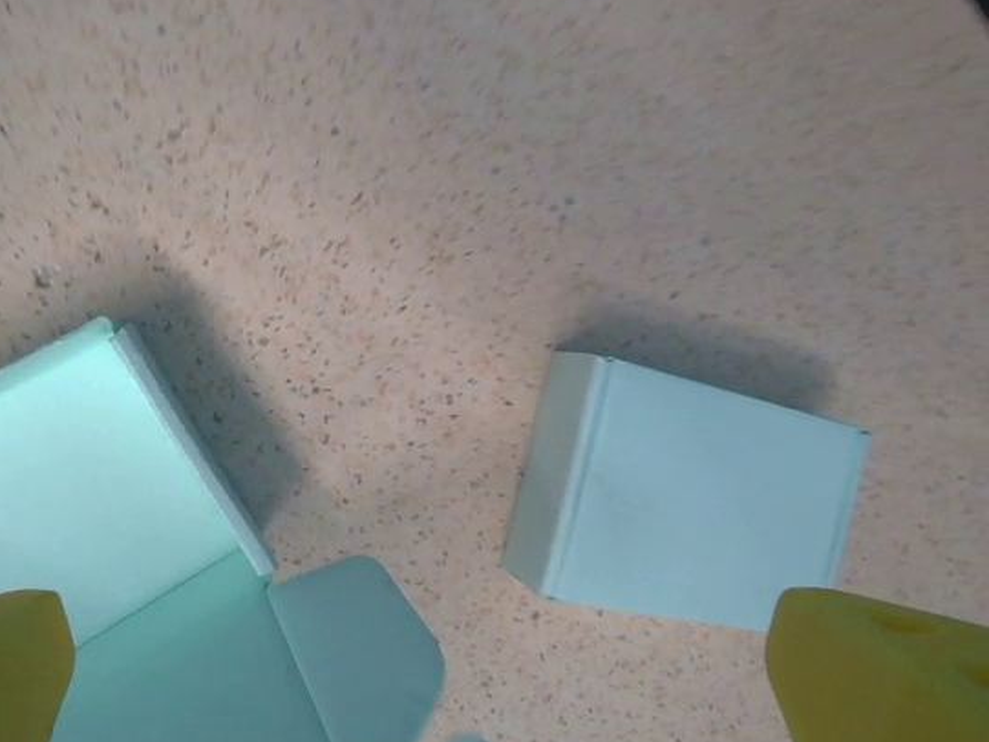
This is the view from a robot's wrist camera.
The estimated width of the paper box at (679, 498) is 99mm.
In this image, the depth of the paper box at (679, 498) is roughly 303mm.
